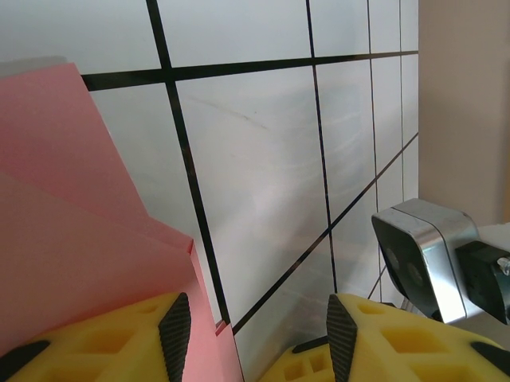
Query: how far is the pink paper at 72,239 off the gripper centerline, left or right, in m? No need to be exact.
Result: Approximately 0.04 m to the left.
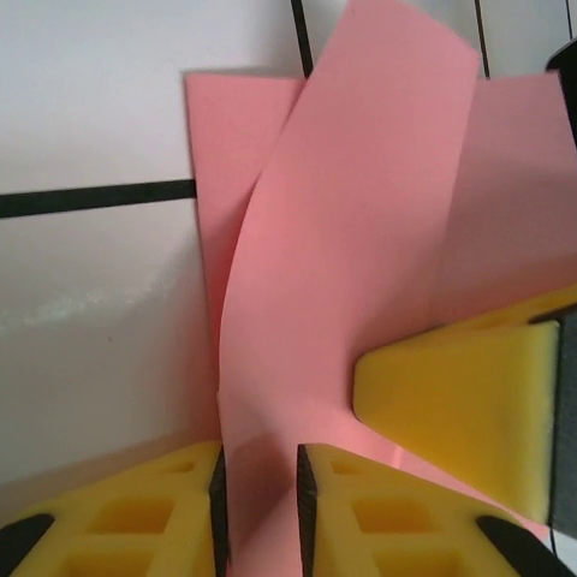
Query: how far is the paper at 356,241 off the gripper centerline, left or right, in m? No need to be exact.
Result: Approximately 0.02 m to the right.
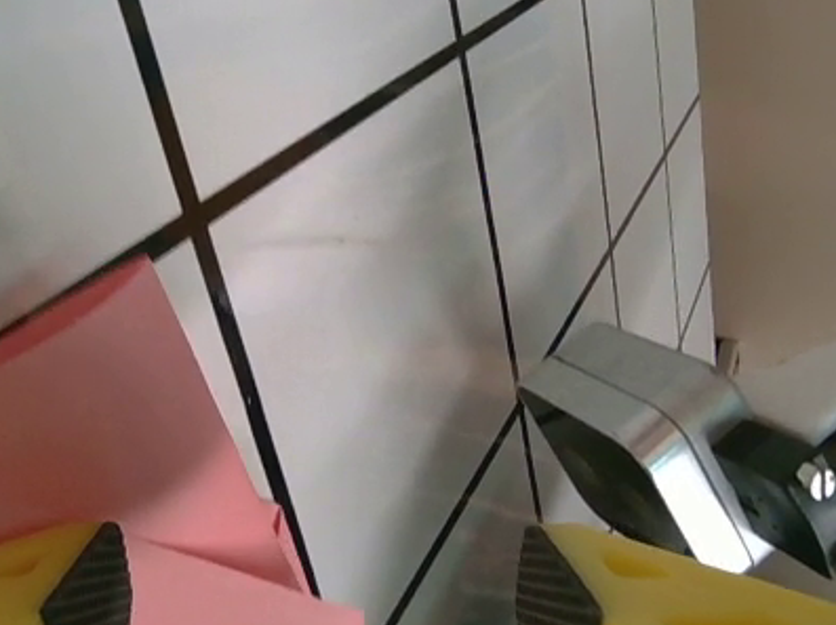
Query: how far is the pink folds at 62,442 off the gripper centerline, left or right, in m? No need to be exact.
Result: Approximately 0.03 m to the left.
